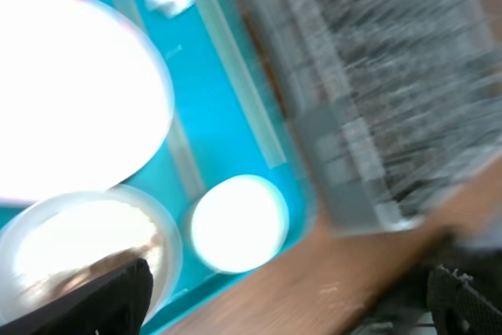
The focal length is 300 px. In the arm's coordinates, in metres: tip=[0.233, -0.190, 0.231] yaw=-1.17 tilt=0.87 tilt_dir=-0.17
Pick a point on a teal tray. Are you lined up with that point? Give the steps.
Teal tray: at (229, 140)
Going straight down, the gripper lands at: (160, 252)
Gap right in the picture ~ 0.066 m
Gap up in the picture ~ 0.124 m
Picture right, in the arm's axes = (cos(yaw), sin(yaw)) = (cos(-1.17), sin(-1.17)) = (0.390, -0.921)
Picture up, in the arm's axes = (-sin(yaw), cos(yaw)) = (0.921, 0.390)
Move = gap right * picture right + gap up * picture up = 0.066 * (0.390, -0.921) + 0.124 * (0.921, 0.390) = (0.140, -0.012) m
Target = tip + move = (0.233, -0.190) + (0.140, -0.012) = (0.373, -0.202) m
Distance to move = sqrt(0.140**2 + (-0.012)**2) = 0.141 m
Lined up (within 0.02 m)? 0.141 >= 0.02, so no
